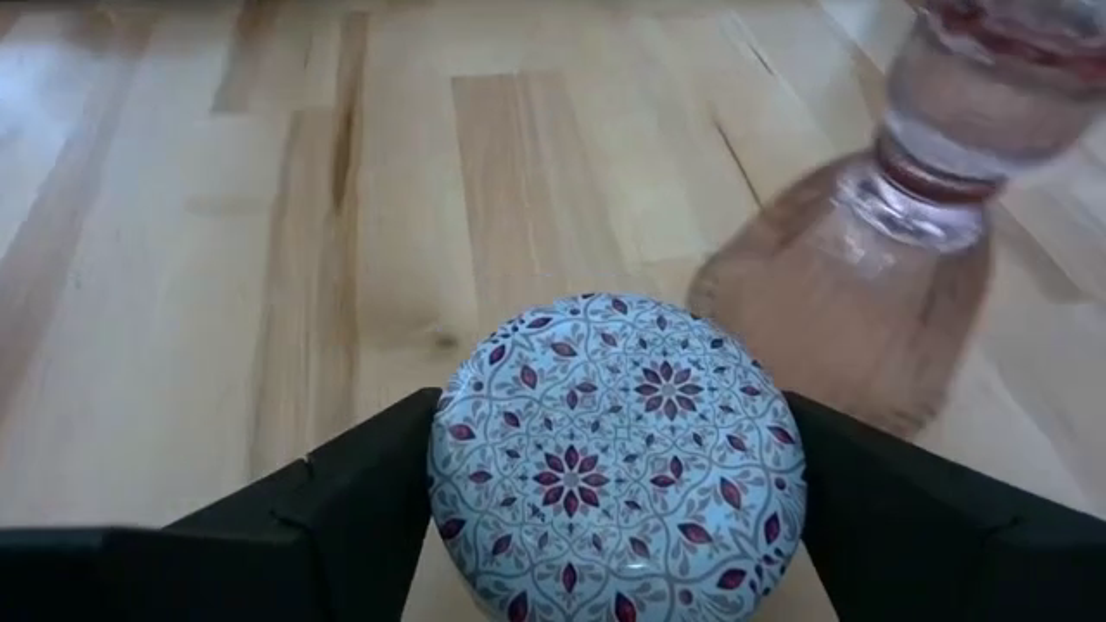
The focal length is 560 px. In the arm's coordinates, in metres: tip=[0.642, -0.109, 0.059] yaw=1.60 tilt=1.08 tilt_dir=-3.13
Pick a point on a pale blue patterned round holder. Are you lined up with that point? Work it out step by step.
Pale blue patterned round holder: pixel (619, 489)
Going straight down, the gripper lands at: (609, 413)
Gap right in the image ≈ -0.002 m
Gap up in the image ≈ -0.024 m
Image right, in the arm's axes = (cos(yaw), sin(yaw)) = (cos(1.60), sin(1.60)) = (-0.029, 1.000)
Image up, in the arm's axes = (-sin(yaw), cos(yaw)) = (-1.000, -0.029)
Move = gap right × image right + gap up × image up = -0.002 × (-0.029, 1.000) + (-0.024) × (-1.000, -0.029) = (0.024, -0.001) m
Target = tip + move = (0.642, -0.109) + (0.024, -0.001) = (0.666, -0.110) m
Distance to move = √(0.024² + (-0.001)²) = 0.024 m
Lined up (within 0.02 m)? 0.024 ≥ 0.02, so no
